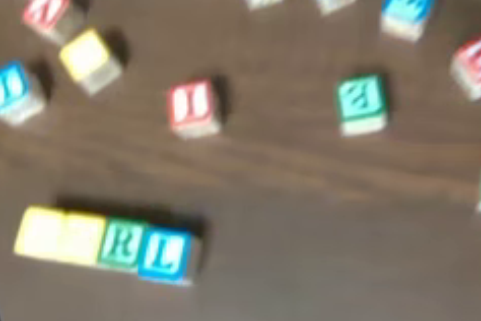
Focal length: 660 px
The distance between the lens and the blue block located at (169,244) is 17 inches.
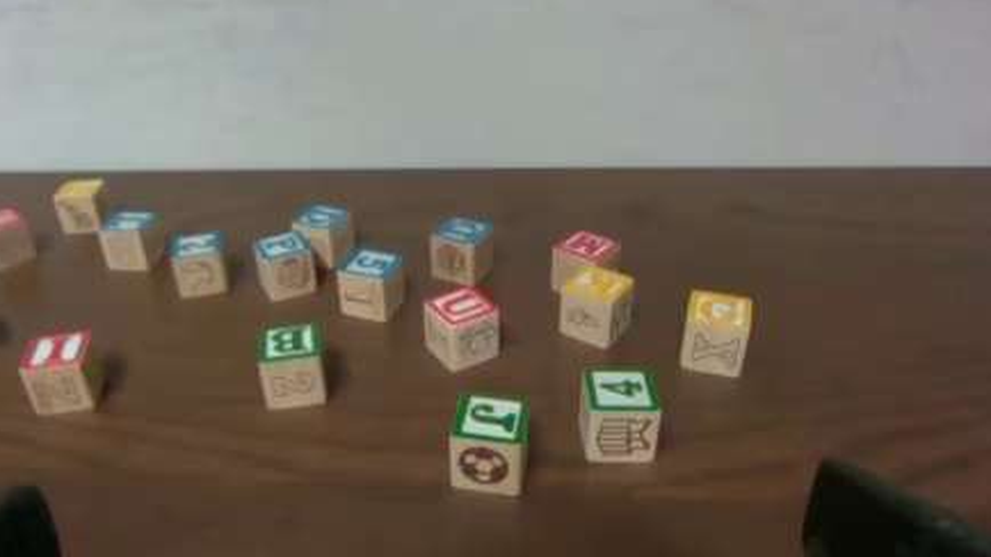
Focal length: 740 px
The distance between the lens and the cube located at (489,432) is 12 inches.
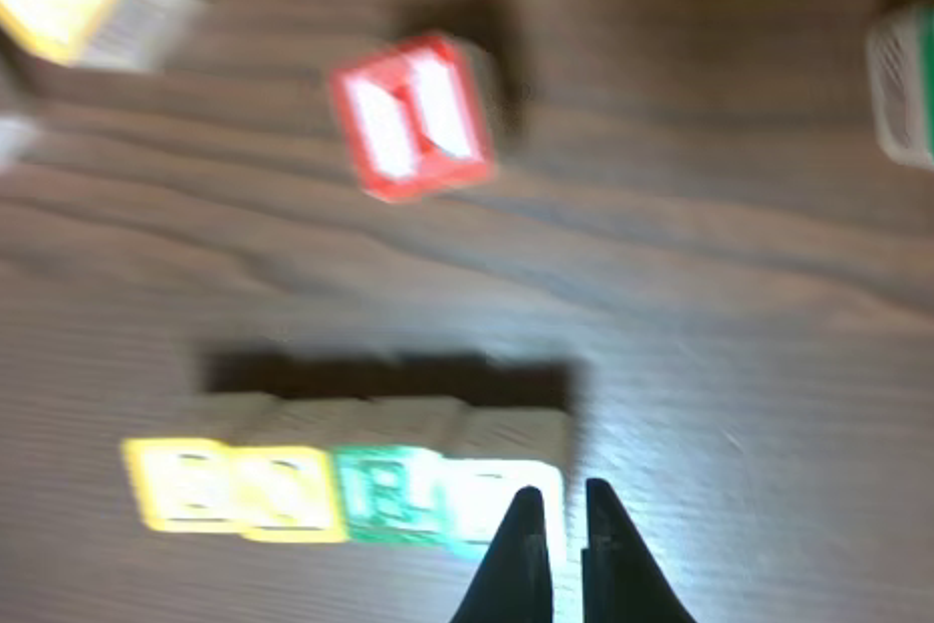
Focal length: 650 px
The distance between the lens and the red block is 6 inches.
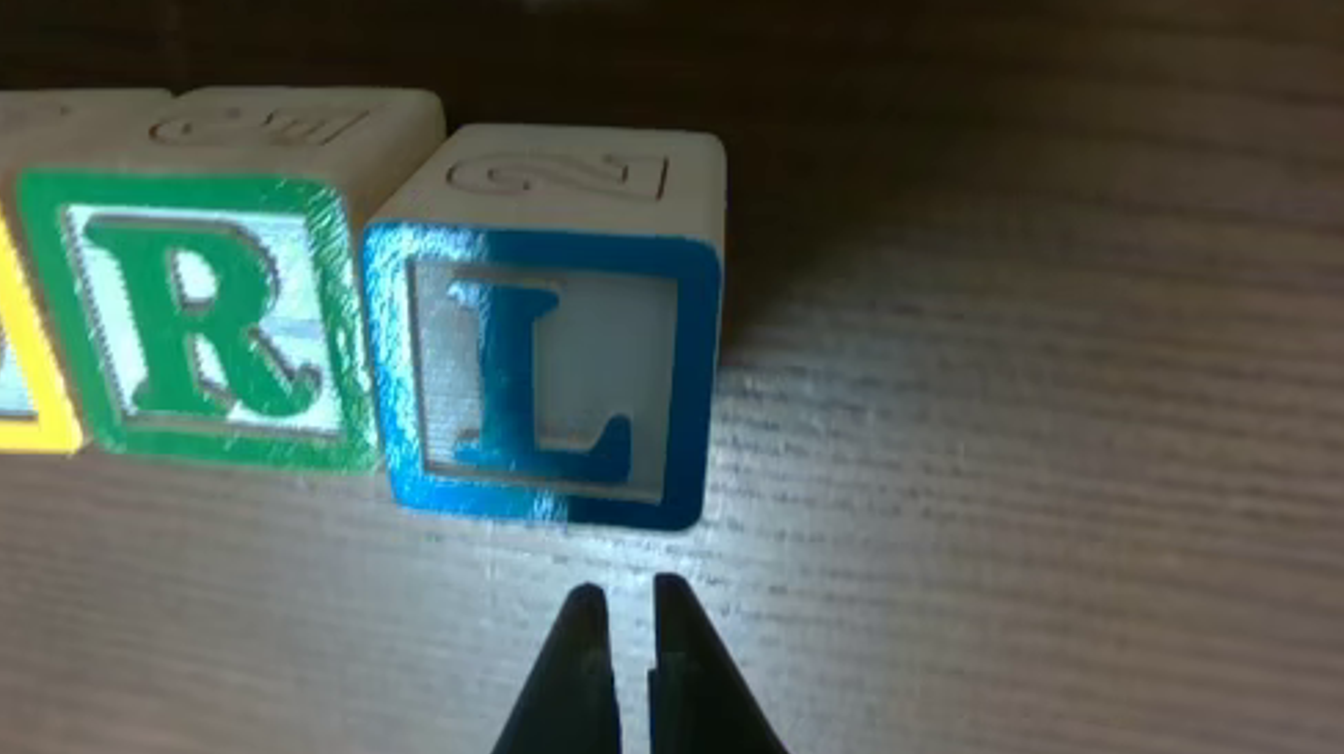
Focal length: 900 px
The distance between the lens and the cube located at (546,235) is 3 inches.
